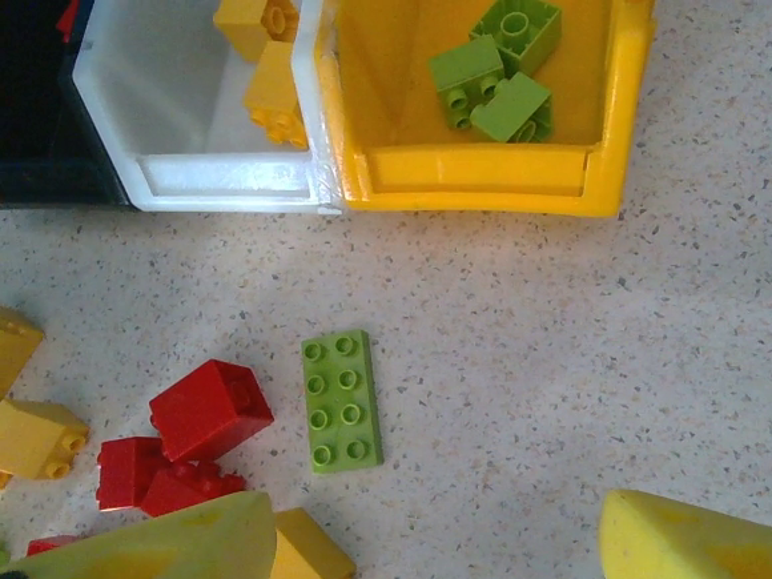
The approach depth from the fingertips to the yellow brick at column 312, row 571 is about 7.2 cm.
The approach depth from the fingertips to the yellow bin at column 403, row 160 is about 16.1 cm.
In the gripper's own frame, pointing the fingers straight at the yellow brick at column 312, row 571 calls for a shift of 4.7 cm to the left and 10.6 cm down.
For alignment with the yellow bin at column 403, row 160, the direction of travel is left.
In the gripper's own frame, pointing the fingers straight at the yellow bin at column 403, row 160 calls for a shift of 1.2 cm to the left and 3.7 cm up.
